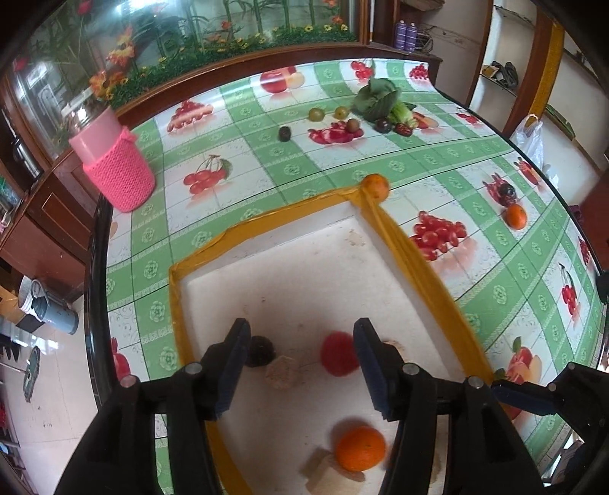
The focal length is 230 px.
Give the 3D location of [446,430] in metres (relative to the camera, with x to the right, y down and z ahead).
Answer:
(0.120, 0.138, 0.127)

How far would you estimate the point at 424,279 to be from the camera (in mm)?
158

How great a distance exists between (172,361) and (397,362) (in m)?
0.185

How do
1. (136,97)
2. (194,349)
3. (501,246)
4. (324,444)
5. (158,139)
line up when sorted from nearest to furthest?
1. (324,444)
2. (194,349)
3. (501,246)
4. (158,139)
5. (136,97)

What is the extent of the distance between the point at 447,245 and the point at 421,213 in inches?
1.82

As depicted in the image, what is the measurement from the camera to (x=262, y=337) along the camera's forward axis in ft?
0.577

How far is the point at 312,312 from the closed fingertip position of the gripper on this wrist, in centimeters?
5.8

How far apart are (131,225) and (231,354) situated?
271mm

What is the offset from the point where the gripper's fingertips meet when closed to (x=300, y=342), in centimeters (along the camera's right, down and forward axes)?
(0.0, 2.8, 4.6)

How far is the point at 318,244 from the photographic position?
216 millimetres

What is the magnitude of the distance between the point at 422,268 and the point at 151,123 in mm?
478

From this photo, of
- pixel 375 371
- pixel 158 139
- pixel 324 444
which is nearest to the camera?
pixel 375 371

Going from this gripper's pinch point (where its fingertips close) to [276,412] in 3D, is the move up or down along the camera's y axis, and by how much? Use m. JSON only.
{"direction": "down", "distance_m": 0.079}

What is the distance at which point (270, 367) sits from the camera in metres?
0.151

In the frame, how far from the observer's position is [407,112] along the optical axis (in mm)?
295

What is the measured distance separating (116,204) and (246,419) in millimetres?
306

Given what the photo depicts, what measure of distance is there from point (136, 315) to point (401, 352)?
25.0 centimetres

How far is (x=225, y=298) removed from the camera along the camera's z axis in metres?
0.195

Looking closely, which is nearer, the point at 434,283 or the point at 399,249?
the point at 434,283

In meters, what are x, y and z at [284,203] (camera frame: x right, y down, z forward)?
(-0.018, -0.063, 0.244)

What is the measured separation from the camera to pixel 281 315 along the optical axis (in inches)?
7.36

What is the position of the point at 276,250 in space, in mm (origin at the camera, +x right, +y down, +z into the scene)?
(-22, -11, 215)

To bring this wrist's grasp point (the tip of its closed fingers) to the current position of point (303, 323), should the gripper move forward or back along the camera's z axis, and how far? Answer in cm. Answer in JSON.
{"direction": "forward", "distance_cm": 5.3}

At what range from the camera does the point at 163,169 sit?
301 mm

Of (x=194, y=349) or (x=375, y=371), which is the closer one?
(x=375, y=371)

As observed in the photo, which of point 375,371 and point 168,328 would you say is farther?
point 168,328

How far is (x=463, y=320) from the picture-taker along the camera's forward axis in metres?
0.129
